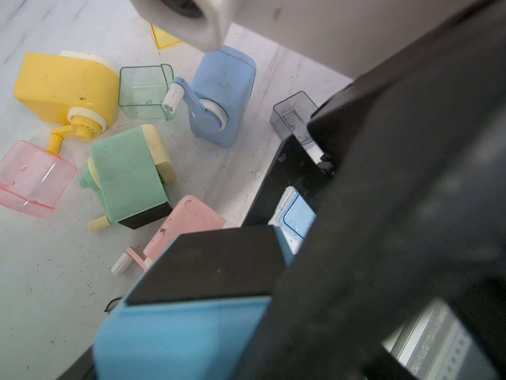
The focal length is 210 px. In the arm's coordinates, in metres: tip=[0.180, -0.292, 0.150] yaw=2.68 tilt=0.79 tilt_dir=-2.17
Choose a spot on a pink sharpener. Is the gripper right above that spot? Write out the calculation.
Pink sharpener: at (191, 217)
Spot straight below the gripper: (209, 283)
Error right in the picture: about -0.020 m
Error up in the picture: about 0.055 m
Picture right, in the arm's axes = (cos(yaw), sin(yaw)) = (cos(2.68), sin(2.68)) = (-0.895, 0.445)
Picture up, in the arm's axes = (-sin(yaw), cos(yaw)) = (-0.445, -0.895)
Move = error right * picture right + error up * picture up = -0.020 * (-0.895, 0.445) + 0.055 * (-0.445, -0.895) = (-0.007, -0.058) m
New position = tip + move = (0.180, -0.292) + (-0.007, -0.058) = (0.173, -0.350) m
Distance to move = sqrt((-0.007)^2 + (-0.058)^2) = 0.058 m
Lined up (within 0.02 m)? 0.058 >= 0.02, so no
